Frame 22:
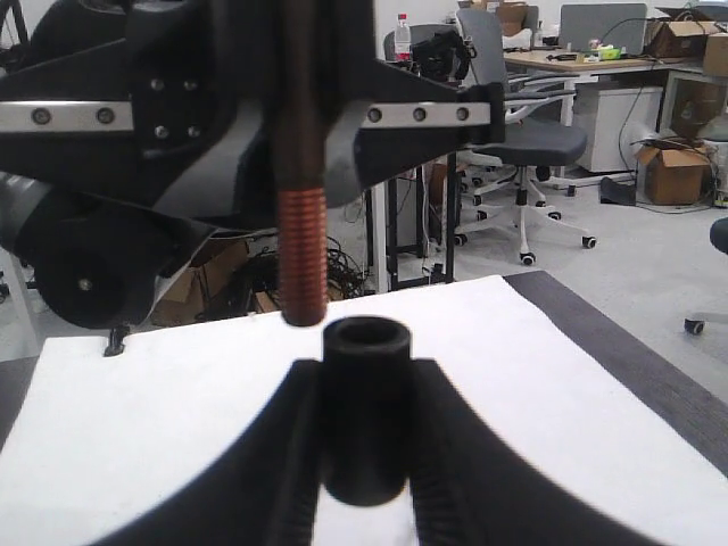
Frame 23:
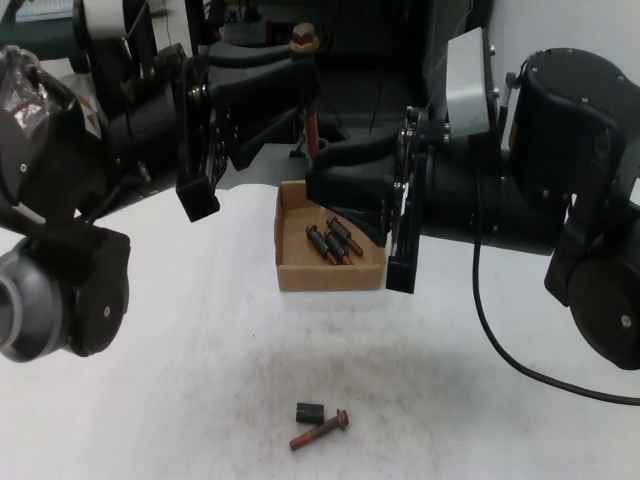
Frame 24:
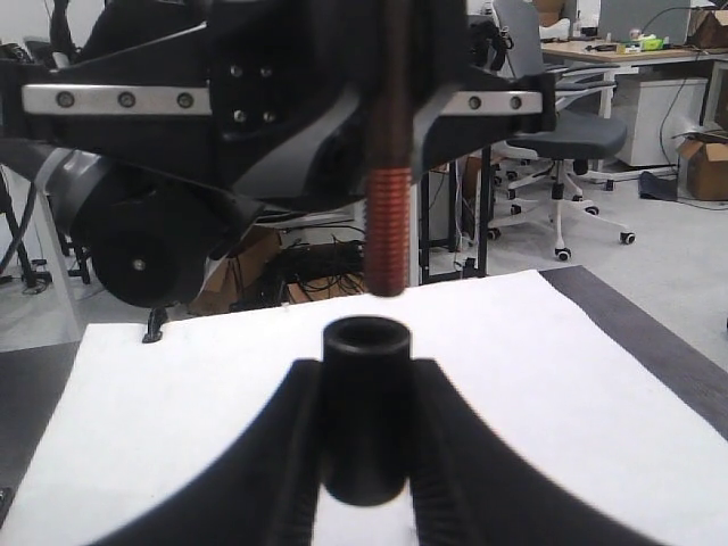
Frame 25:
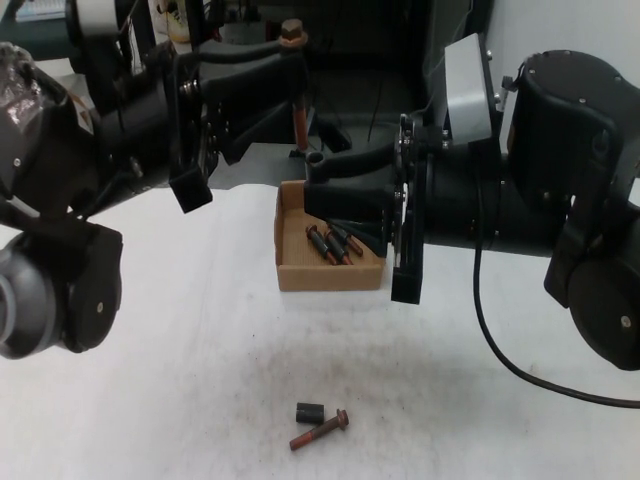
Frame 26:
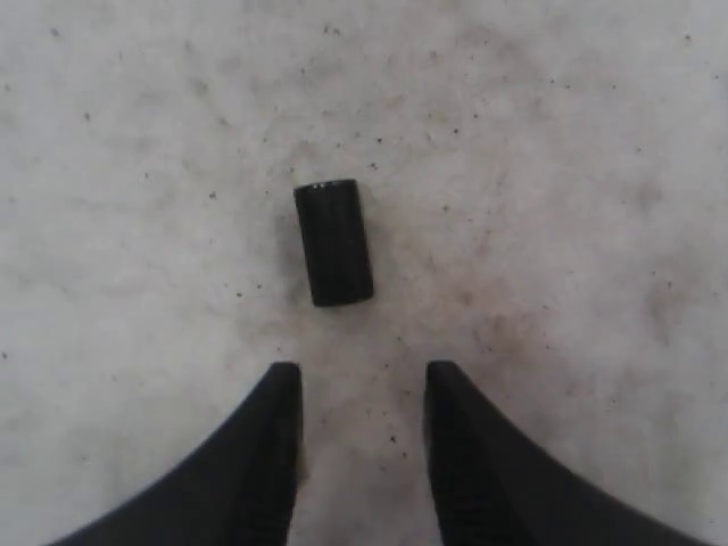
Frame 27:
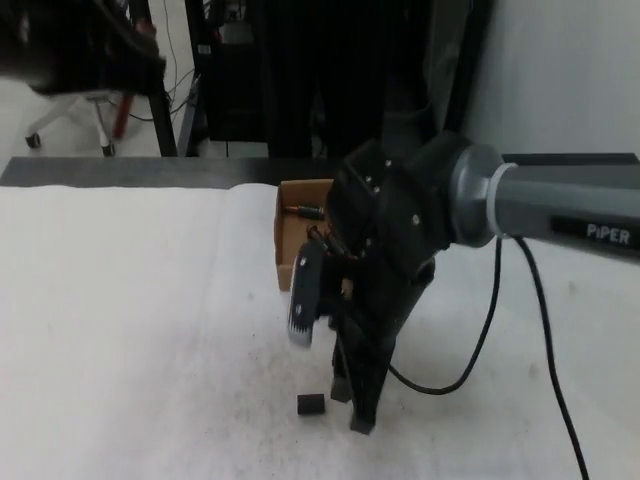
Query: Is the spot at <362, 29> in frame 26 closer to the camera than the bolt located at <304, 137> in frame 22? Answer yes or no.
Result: no
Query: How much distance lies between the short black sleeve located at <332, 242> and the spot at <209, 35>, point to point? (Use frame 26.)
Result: 7 cm
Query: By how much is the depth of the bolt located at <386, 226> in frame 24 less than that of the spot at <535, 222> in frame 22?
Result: 271 cm
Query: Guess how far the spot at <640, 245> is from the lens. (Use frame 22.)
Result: 263 cm
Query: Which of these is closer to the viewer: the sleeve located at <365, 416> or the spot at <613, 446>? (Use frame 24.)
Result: the sleeve located at <365, 416>
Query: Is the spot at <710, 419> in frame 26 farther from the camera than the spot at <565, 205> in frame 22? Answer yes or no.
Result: no
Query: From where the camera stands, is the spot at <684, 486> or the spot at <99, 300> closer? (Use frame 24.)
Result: the spot at <684, 486>
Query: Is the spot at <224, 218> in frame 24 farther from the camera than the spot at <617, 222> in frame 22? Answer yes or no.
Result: no
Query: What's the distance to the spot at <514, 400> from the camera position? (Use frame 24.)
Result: 54 cm
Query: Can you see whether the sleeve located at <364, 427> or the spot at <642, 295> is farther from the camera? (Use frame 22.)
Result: the spot at <642, 295>
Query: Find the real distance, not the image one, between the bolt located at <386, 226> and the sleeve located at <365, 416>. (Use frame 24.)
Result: 4 cm
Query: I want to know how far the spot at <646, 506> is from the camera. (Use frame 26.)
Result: 17 cm
